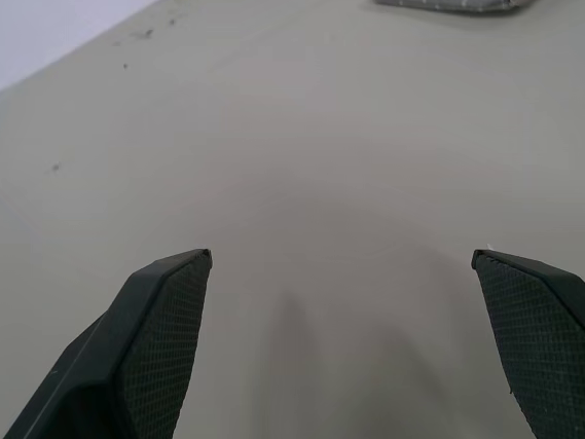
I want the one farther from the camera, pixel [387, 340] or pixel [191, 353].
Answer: pixel [387, 340]
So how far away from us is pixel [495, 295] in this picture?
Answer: about 3.6 inches
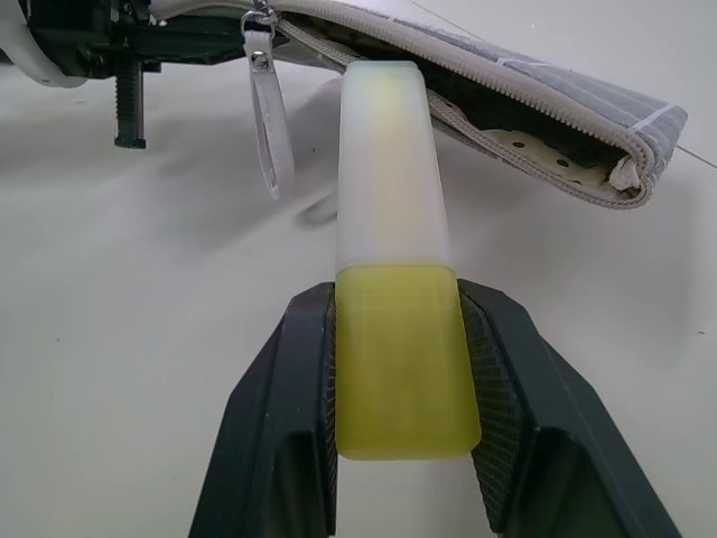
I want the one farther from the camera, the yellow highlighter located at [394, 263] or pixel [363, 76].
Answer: pixel [363, 76]
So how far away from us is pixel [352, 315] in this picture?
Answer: about 3.3 inches
